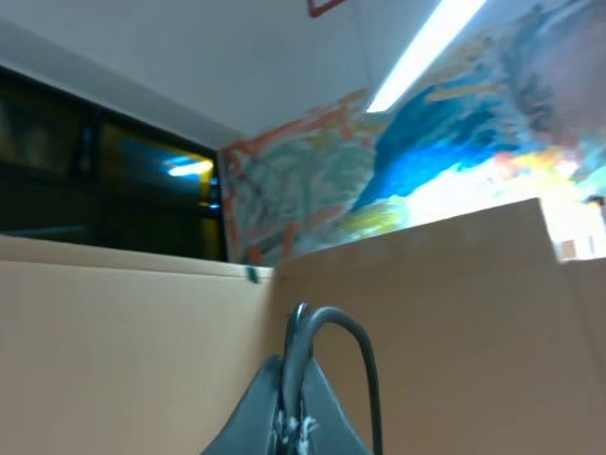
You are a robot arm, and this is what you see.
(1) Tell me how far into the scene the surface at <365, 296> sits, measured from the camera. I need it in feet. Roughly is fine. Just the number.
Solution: 3
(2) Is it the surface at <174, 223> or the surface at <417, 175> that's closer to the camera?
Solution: surface at <417, 175>
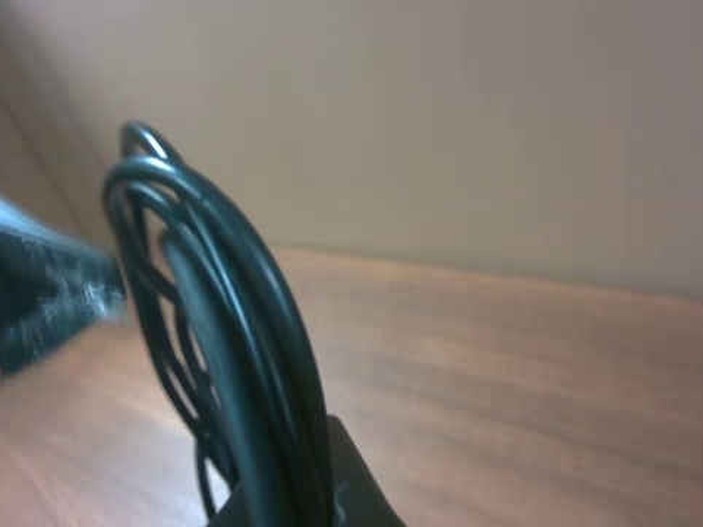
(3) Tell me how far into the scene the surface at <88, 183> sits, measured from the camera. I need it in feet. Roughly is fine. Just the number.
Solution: 3
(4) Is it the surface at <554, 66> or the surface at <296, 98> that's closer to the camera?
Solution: surface at <554, 66>
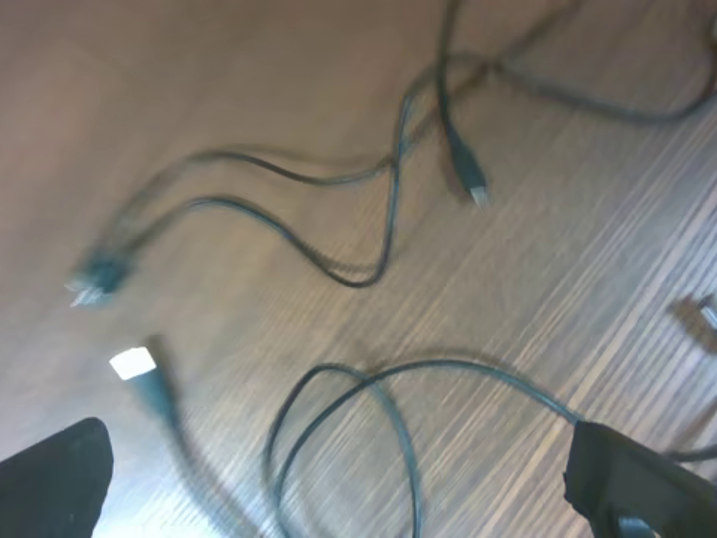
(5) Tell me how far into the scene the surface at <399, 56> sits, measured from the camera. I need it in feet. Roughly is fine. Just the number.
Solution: 1
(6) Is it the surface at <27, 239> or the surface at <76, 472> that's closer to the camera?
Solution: surface at <76, 472>
